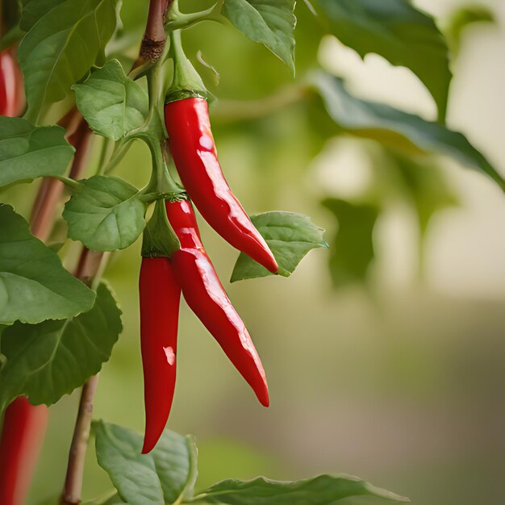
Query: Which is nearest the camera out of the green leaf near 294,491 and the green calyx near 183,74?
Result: The green calyx
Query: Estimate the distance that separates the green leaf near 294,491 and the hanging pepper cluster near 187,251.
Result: 0.105m
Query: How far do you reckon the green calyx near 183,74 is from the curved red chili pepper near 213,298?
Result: 0.069m
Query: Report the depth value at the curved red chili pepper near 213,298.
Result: 0.325m
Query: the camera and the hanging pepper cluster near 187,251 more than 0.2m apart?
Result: Yes
